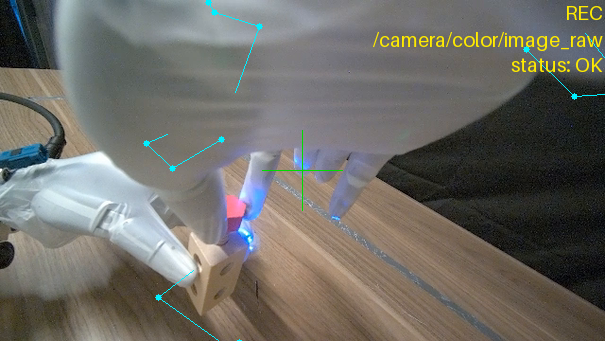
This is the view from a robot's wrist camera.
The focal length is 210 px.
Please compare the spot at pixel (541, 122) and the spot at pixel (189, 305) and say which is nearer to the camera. spot at pixel (189, 305)
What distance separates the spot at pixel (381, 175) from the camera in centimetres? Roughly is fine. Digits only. 59
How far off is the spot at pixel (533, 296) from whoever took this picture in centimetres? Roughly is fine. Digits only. 38
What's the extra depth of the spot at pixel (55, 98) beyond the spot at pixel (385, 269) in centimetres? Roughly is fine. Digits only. 16
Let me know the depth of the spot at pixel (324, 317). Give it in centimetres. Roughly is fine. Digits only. 27
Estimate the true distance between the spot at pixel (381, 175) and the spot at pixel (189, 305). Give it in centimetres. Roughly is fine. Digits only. 52
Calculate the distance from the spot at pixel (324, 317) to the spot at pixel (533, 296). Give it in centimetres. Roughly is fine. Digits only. 41
